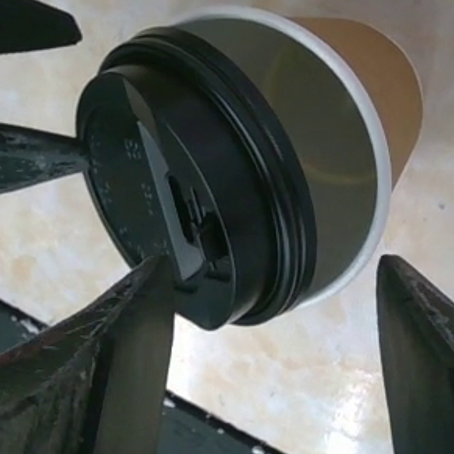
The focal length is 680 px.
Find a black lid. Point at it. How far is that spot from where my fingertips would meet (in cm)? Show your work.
Where the fingertips would meet: at (275, 266), depth ≈ 14.9 cm
Black lid: at (194, 175), depth ≈ 15.2 cm
Ahead = object depth − fingertip depth = 15.2 − 14.9 = 0.3 cm
Right of the fingertips ≈ -1.8 cm
Down from the fingertips ≈ -2.0 cm
Distance = √(ahead² + right² + down²) = √(0.3² + (-1.8)² + (-2.0)²) = 2.7 cm
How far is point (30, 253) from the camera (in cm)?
37.3
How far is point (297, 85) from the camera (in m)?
0.16
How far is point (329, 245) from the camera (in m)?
0.17
